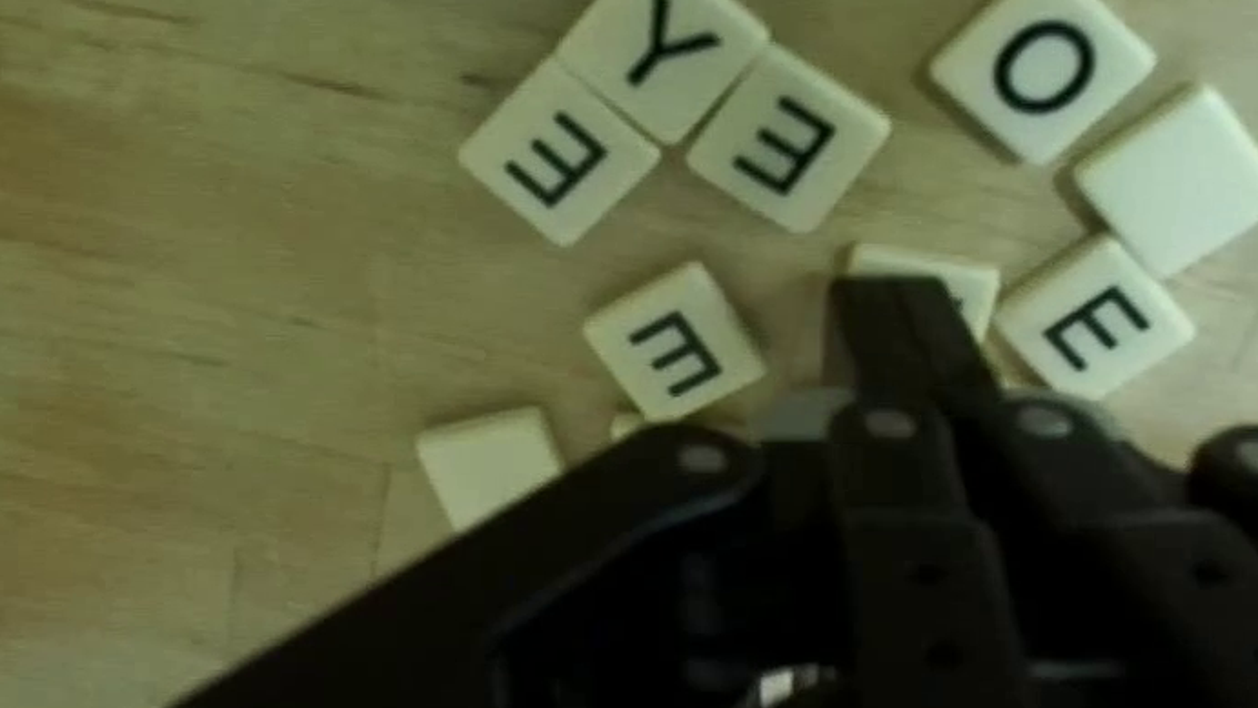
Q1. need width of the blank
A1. Roughly 1.9 cm

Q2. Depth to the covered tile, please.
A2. Roughly 17.1 cm

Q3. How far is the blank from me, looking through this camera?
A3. Roughly 16.2 cm

